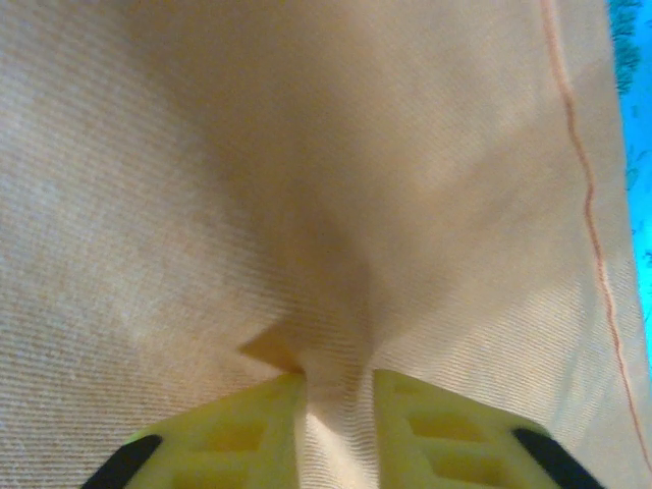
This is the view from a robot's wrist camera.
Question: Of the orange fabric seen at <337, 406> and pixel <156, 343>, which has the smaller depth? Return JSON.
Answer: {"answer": "pixel <156, 343>"}

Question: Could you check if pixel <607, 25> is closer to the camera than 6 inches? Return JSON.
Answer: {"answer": true}

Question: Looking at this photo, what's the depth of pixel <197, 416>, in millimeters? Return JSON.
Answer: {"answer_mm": 71}

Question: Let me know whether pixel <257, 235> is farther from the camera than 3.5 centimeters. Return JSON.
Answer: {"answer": true}

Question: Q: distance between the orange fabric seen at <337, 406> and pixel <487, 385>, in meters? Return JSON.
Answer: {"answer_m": 0.065}

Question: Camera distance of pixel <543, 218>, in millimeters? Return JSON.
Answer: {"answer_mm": 123}

